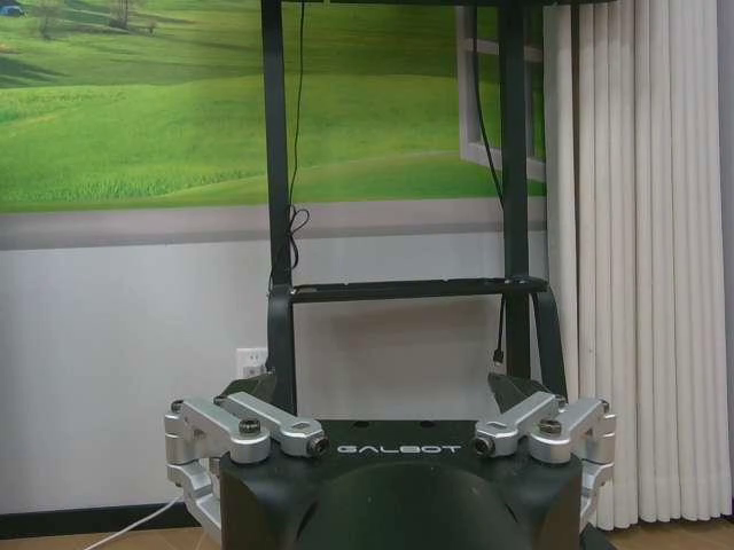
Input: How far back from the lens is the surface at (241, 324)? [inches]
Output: approximately 42.3 in
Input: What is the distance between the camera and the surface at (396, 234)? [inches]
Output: approximately 42.7 in
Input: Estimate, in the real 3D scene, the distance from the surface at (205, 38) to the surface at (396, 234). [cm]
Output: approximately 63.7 cm
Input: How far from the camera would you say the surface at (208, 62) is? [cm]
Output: approximately 103.7 cm
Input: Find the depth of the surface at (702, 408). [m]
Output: approximately 0.997 m
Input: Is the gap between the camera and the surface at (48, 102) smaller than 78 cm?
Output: no
